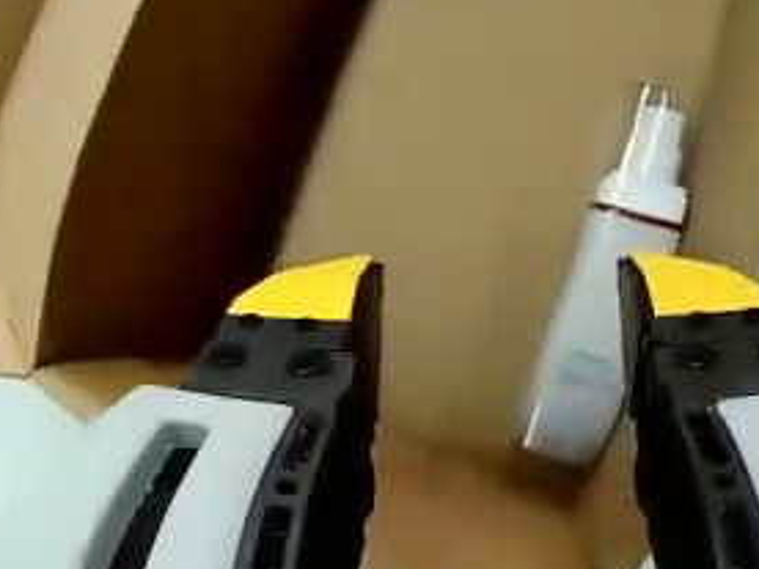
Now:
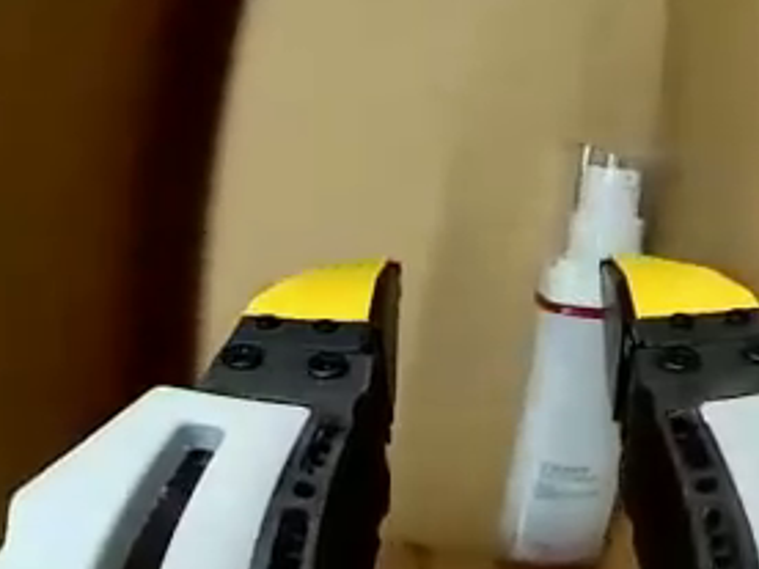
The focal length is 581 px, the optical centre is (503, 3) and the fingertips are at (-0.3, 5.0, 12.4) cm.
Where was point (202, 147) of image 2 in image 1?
[329, 76]
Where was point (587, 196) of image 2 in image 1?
[640, 128]
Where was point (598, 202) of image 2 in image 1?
[648, 134]
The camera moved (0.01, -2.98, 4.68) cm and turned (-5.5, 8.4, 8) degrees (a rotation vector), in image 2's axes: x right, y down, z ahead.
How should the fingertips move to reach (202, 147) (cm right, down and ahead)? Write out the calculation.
Same point in image 1: (329, 76)
Lens distortion: too large to triangulate
Depth by eye ≈ 15.1 cm
Right of the camera ≈ -8.9 cm
Down from the camera ≈ 4.2 cm
Offset = (right, down, depth) − fingertips = (-8.9, 4.2, 15.1) − (-0.3, 5.0, 12.4) = (-8.6, -0.8, 2.7) cm
Would closing now pinch that exact spot? no
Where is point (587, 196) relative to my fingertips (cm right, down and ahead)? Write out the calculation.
Same point in image 1: (640, 128)
Lens distortion: small
With the camera's turn undone = (640, 128) rotated by (5.5, -8.4, -8) degrees = (563, 55)
Disparity in y = 55 − 196 = -141 px
Pixels from centre = 55 − 3 = 52 px
Depth = (focal length × move down − pixels from centre × move ahead) ÷ disparity = (581 × (-2.98) − 52 × 4.68) ÷ (-141) = (-1731.38 − 243.36) ÷ (-141) = -1974.74 ÷ (-141) = 14.0 cm
Right of the camera ≈ 2.1 cm
Down from the camera ≈ 4.9 cm
Offset = (right, down, depth) − fingertips = (2.1, 4.9, 14.0) − (-0.3, 5.0, 12.4) = (2.4, -0.1, 1.6) cm
Would closing now pinch that exact spot? no
